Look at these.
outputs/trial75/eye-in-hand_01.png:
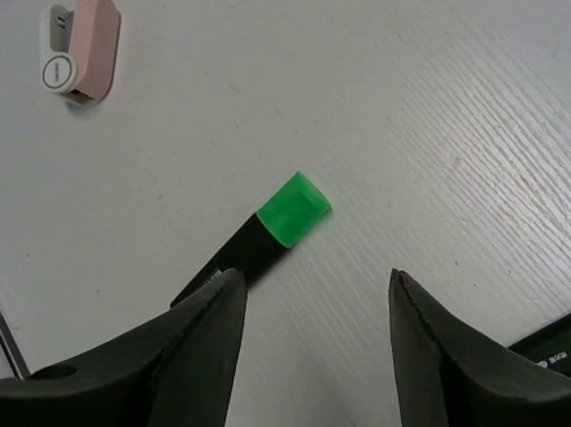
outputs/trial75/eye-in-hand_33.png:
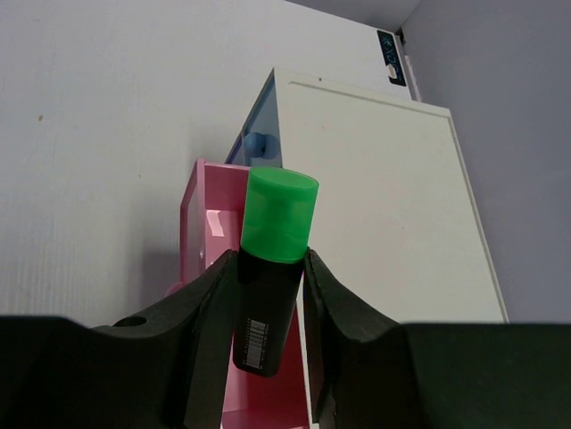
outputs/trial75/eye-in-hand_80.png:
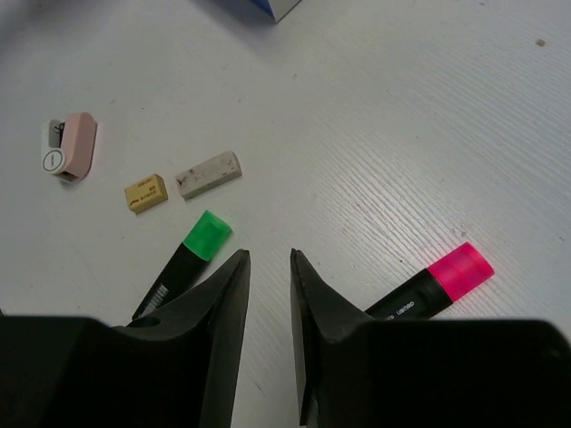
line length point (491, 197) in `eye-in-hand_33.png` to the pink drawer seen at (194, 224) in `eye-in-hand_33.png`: 43.0 cm.
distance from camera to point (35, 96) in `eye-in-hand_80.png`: 39.1 cm.
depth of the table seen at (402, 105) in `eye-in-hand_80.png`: 27.7 cm.
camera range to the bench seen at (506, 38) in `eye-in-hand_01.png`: 25.1 cm.
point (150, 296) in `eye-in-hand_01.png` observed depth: 30.4 cm.
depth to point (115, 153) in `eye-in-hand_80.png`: 33.9 cm.
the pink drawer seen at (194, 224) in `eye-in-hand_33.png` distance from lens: 20.3 cm.
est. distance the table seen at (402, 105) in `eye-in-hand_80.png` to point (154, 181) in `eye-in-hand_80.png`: 21.3 cm.
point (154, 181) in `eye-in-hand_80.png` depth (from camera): 30.4 cm.
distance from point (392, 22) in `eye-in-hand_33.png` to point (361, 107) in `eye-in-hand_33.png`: 48.3 cm.
